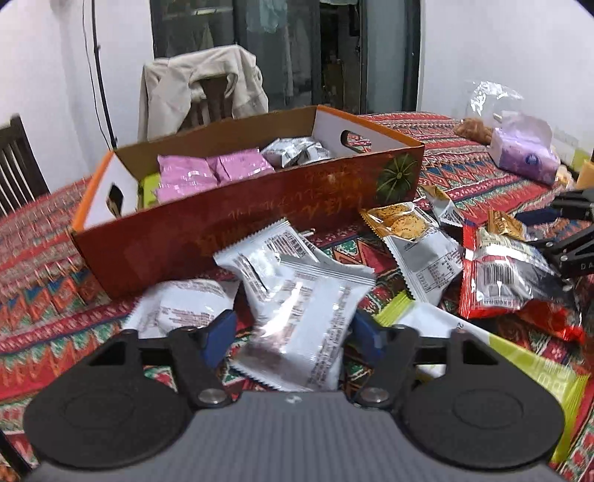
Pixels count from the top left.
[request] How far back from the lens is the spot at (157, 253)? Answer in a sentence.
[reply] I'd say 185 millimeters.
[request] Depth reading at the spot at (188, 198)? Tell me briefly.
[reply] Around 172 millimeters.
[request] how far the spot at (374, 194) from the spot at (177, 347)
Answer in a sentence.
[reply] That's roughly 220 millimeters.
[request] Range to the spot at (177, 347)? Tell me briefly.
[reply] Looks like 82 millimeters.
